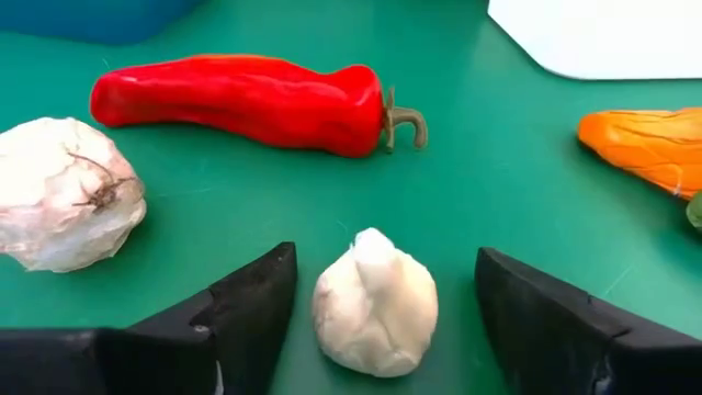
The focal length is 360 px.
**Question:** If the camera image is displayed rotated a half-turn, which side, left or right, would the red pepper at column 252, row 101 be on relative to the larger garlic bulb at column 60, row 194?
**Answer:** left

**Question:** In a depth map from this camera where larger values mean farther, would the small white garlic bulb at column 374, row 304 have a smaller value than the red pepper at column 252, row 101?
**Answer:** yes

**Question:** From the camera's perspective, is 'to the right of the larger garlic bulb at column 60, row 194' a wrong description of where the small white garlic bulb at column 374, row 304 is?
**Answer:** no

**Question:** After a horizontal flip of the picture, would the red pepper at column 252, row 101 sit further to the right or left than the small white garlic bulb at column 374, row 304?
**Answer:** right

**Question:** Suppose the red pepper at column 252, row 101 were placed in the larger garlic bulb at column 60, row 194's spot. Would it appear smaller in the camera image than it does now?
**Answer:** no

